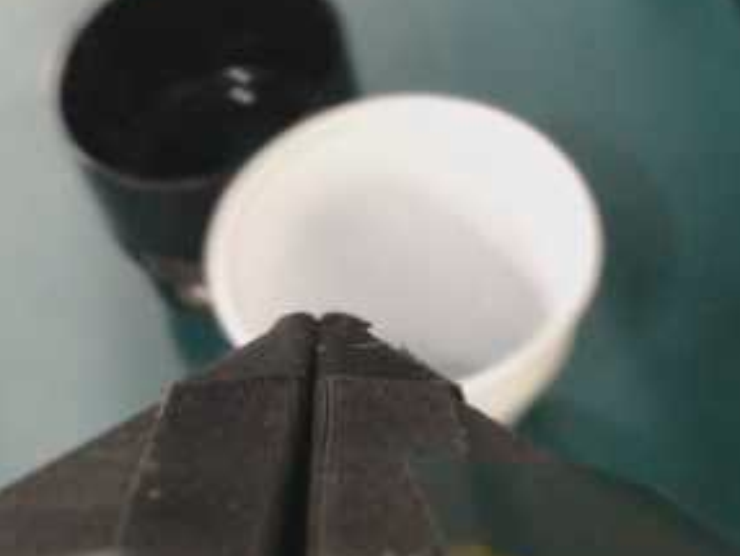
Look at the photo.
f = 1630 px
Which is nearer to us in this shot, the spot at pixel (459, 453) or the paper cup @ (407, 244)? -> spot at pixel (459, 453)
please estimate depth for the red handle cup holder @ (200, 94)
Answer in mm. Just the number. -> 436
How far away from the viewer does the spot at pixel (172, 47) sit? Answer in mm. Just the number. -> 424
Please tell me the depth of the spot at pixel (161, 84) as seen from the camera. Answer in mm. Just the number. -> 430
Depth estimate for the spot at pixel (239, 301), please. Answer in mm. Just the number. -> 352
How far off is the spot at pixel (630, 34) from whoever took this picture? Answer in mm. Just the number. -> 454
